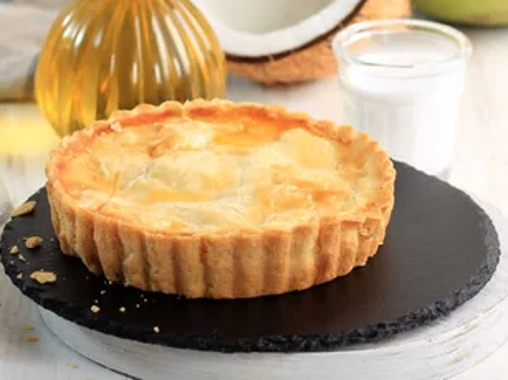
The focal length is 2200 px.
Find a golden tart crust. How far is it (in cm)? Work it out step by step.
Position in the image: (219, 197)
Endpoints: (50, 194), (391, 204)
Span in pixels = sqrt((391 - 50)**2 + (204 - 194)**2) = 341 px
Actual span ~ 13.0 cm
Depth = focal length * actual span / span in pixels = 2200 * 13.0 / 341 = 83.9 cm
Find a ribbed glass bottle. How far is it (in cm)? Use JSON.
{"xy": [126, 40], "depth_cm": 97.6}
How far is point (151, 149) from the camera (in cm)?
87.8
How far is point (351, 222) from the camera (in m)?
0.813
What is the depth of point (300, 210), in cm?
82.7
